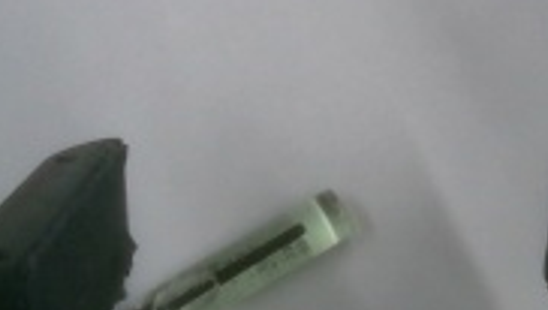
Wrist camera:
**What is the depth value of the spot at pixel (480, 10)?**
~0.143 m

**Can you tell how far the spot at pixel (465, 94) is from the camera?**
~0.139 m

**Find the distance between the spot at pixel (474, 88) and the camera.**
~0.139 m

**Distance, the spot at pixel (140, 260) to the spot at pixel (94, 10)?**
~0.056 m

**Find out if the spot at pixel (299, 233) is farther than 0.3 m from the camera**
no

**Let me know the depth of the spot at pixel (94, 10).**
~0.144 m

**In this picture, how far from the camera is the spot at pixel (513, 269)?**
~0.131 m

